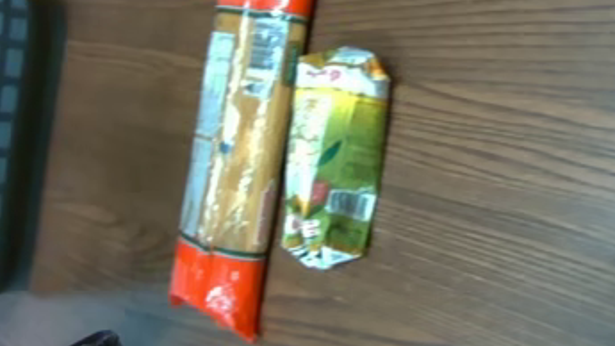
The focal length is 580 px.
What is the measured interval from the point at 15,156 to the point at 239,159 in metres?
0.318

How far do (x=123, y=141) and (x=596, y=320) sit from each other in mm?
454

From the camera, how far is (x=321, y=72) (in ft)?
1.255

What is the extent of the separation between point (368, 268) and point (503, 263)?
100mm

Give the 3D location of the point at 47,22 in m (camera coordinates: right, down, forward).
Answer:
(-0.268, -0.159, 0.650)

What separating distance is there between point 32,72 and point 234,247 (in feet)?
1.111

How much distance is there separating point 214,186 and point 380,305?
0.506 ft

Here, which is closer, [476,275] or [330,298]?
[476,275]

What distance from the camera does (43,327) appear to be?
0.669 metres

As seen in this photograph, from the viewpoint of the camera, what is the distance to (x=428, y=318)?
0.373 meters

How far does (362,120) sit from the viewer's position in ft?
1.235

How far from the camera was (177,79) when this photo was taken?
0.543 m

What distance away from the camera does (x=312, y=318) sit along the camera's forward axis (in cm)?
43.5

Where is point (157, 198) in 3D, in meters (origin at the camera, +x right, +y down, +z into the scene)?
(-0.132, 0.023, 0.554)

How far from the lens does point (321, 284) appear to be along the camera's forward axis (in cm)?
43.1

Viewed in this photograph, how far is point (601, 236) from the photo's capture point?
0.303 meters

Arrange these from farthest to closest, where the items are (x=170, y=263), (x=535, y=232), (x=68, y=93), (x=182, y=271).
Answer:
(x=68, y=93)
(x=170, y=263)
(x=182, y=271)
(x=535, y=232)

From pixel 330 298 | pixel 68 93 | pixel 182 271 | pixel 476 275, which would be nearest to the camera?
pixel 476 275

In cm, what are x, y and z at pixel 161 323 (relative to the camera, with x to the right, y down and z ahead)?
(-12.6, 13.3, 54.6)

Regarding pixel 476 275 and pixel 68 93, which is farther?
pixel 68 93

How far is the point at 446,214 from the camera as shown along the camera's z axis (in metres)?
0.366

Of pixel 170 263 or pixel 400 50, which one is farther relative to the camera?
pixel 170 263

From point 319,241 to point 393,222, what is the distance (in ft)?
0.171
